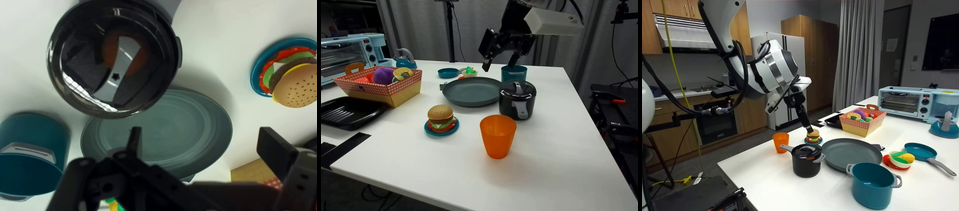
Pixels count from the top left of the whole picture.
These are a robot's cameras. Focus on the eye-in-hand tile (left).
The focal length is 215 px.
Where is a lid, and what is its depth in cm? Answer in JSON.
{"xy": [86, 79], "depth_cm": 20.3}
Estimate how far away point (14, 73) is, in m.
0.289
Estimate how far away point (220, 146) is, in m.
0.393
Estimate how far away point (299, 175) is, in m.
0.092
